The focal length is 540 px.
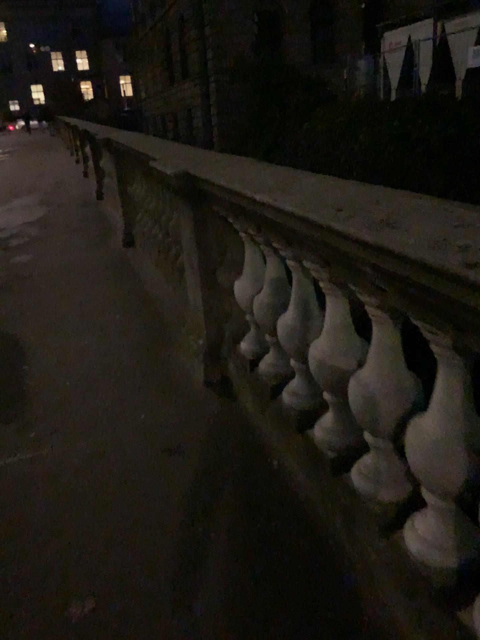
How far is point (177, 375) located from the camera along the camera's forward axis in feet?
9.39

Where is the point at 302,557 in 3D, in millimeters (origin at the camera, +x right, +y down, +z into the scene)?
(195, 751, 1644)

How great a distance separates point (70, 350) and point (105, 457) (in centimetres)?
120

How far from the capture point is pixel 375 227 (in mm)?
1058

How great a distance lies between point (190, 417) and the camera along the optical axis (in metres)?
2.44

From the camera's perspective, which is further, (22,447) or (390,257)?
(22,447)

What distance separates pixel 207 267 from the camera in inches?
101

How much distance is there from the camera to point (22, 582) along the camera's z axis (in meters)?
1.66

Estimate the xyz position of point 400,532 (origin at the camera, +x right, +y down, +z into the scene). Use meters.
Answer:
(0.40, 0.54, 1.32)

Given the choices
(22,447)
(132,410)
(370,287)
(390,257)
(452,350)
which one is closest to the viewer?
(390,257)

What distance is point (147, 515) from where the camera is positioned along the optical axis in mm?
1875

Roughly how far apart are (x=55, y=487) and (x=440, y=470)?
4.93ft

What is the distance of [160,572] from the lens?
1.64 m

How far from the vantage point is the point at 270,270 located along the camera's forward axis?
209 cm

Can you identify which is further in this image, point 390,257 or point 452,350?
point 452,350

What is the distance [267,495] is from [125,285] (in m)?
2.76

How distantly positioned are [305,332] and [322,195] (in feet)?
1.62

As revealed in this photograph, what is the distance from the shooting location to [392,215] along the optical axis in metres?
1.13

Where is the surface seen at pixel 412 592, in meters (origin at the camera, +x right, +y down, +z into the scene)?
(0.41, 0.66, 1.27)

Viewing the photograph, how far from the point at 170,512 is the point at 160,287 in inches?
95.5

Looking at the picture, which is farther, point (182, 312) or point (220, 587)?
point (182, 312)

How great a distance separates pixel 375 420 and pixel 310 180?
725mm

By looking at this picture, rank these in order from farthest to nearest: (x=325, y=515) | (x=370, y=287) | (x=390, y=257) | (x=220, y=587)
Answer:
(x=325, y=515) → (x=220, y=587) → (x=370, y=287) → (x=390, y=257)
